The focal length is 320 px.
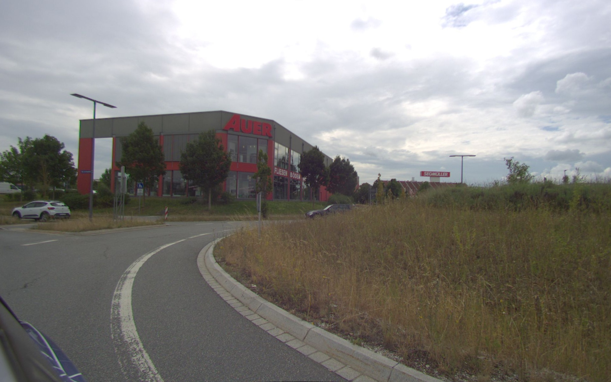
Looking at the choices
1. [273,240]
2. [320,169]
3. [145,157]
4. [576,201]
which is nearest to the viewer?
[576,201]

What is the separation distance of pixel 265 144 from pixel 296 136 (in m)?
5.38

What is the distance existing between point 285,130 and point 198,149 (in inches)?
740

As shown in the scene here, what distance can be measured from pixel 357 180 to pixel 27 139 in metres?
49.1

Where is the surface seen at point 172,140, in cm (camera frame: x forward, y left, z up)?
(4121, 1664, 621)

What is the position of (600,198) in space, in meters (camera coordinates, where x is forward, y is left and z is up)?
(7.30, -6.89, -0.18)

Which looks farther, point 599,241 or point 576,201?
point 576,201

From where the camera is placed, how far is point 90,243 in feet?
36.3

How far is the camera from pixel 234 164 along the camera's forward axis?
132 ft

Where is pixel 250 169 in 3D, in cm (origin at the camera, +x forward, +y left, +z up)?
(4120, 656, 254)

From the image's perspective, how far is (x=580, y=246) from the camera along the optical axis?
14.8ft

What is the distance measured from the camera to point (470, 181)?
410 inches

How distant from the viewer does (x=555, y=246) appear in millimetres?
4879

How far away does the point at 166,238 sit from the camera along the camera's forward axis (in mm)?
12169

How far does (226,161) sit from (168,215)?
7.78 m

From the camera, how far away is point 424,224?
789 centimetres

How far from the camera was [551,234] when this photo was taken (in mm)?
5003

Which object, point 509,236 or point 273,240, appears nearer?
point 509,236

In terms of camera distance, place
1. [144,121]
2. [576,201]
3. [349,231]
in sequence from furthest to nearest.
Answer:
[144,121] → [349,231] → [576,201]

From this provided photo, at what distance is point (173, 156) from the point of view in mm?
41178

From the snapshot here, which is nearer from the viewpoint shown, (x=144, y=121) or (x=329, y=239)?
(x=329, y=239)

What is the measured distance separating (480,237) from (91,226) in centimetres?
1627

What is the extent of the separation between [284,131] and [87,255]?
4011 cm
